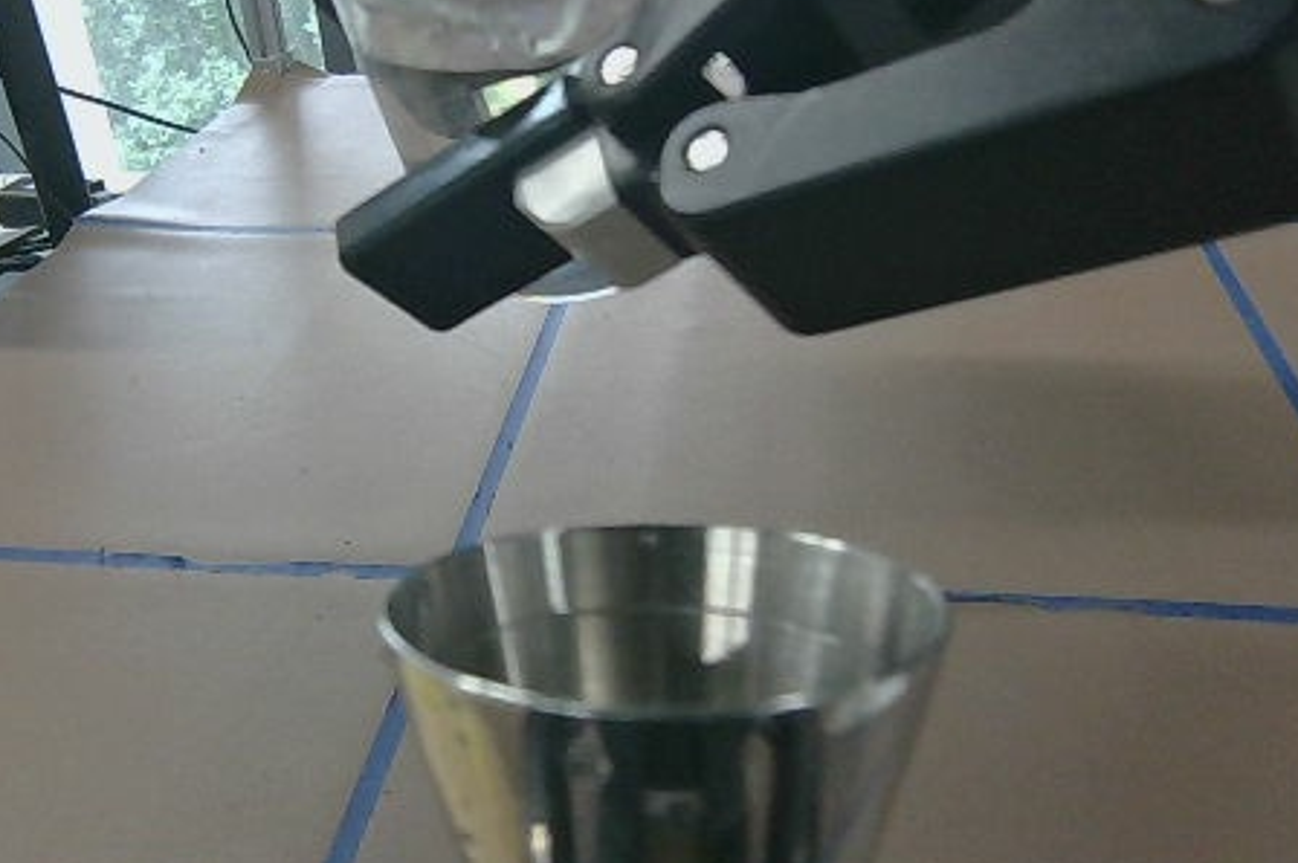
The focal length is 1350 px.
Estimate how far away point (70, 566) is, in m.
0.643
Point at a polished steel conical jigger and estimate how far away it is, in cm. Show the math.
Position in the image: (664, 716)
Opposite edges: (438, 784), (893, 784)
Span in pixels = 893 - 438 = 455 px
Real span ≈ 6.4 cm
Distance from the camera = focal length · real span / span in pixels = 1350 · 6.4 / 455 = 19.0 cm
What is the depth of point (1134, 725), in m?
0.494
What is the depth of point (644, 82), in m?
0.148
